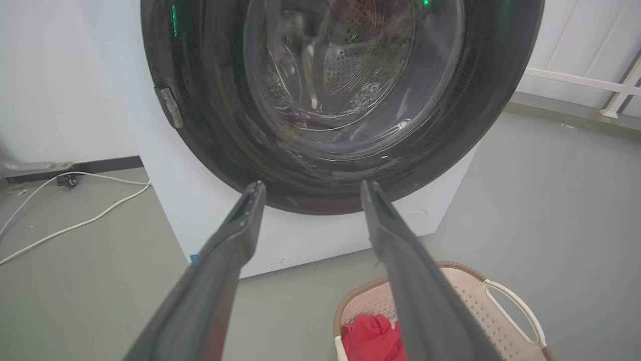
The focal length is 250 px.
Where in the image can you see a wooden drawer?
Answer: no wooden drawer in view
camera to the spot at <203, 20> distance pls
Use cm. Round it.
Answer: ~25 cm
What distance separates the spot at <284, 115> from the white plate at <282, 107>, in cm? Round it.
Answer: not in the image
Camera-to-spot at <240, 19> range, in cm? Round it.
Answer: ~27 cm
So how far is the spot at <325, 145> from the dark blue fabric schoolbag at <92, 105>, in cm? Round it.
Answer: not in frame
Does this frame include the basket? Return a boolean.
Answer: true
